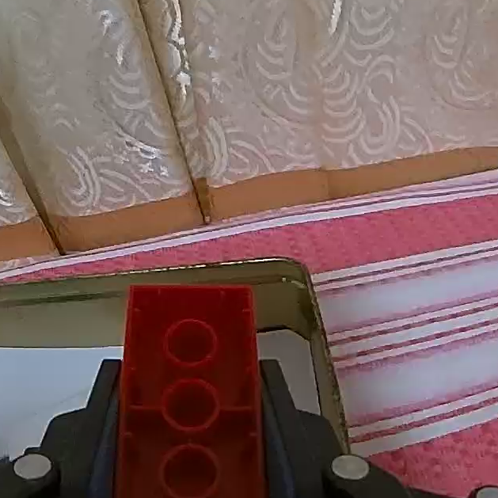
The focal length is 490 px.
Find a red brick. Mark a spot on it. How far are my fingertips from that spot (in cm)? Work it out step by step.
Where the fingertips would meet: at (190, 382), depth: about 12.9 cm
Red brick: at (189, 408), depth: about 10.4 cm
Ahead = object depth - fingertip depth = 10.4 - 12.9 = -2.5 cm
Right of the fingertips: about 0.0 cm
Down from the fingertips: about -0.1 cm
Straight-line distance = sqrt(ahead^2 + right^2 + down^2) = sqrt((-2.5)^2 + 0.0^2 + (-0.1)^2) = 2.5 cm
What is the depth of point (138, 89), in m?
0.274
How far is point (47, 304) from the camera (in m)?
0.235
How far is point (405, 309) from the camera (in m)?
0.235
